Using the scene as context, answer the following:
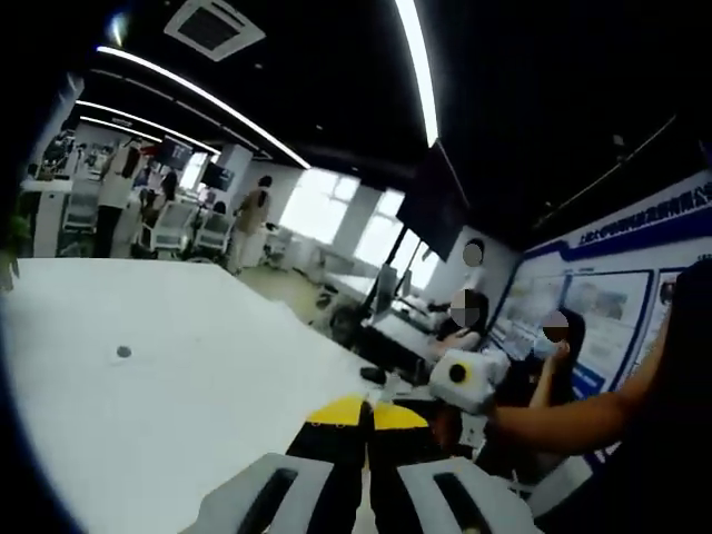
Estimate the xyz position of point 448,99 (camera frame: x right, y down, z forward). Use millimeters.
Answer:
(783, -1842, 1627)

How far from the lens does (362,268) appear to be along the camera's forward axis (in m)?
4.52

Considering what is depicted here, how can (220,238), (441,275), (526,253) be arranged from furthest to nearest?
(441,275), (526,253), (220,238)

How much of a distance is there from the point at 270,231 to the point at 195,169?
345.6 cm

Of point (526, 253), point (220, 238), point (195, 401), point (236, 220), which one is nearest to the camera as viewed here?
point (195, 401)

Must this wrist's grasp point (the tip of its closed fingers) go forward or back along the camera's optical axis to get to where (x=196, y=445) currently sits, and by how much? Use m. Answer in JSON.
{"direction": "forward", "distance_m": 0.109}

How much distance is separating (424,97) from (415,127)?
4.143 feet

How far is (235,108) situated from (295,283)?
328.7 cm

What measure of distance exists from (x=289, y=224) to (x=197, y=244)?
2.74m

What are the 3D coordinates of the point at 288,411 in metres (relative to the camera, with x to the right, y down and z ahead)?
(-0.169, 0.259, 0.435)

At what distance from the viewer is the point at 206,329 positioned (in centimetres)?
53.9

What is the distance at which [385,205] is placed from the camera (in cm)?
457.5

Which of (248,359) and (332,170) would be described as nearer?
(248,359)

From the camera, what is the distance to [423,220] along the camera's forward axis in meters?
0.87

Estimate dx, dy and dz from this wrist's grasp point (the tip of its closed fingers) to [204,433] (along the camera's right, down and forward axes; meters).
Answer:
(-0.270, 0.189, 0.141)

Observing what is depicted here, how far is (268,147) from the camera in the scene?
4.47 meters

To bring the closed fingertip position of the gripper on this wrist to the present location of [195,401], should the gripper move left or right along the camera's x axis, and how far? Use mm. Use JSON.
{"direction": "left", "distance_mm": 320}

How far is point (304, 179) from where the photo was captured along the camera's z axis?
4.88 metres

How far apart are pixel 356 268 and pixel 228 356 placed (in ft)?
13.37

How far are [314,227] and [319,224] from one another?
5.53 inches

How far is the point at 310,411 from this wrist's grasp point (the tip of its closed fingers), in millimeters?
428

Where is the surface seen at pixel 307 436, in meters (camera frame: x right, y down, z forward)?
(-0.023, 0.056, 0.075)

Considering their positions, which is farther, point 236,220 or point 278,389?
point 236,220

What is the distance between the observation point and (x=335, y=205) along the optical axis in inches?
187.26

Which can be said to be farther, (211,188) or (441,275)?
(441,275)

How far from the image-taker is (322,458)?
0.06 m

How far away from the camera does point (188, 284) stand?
2.318ft
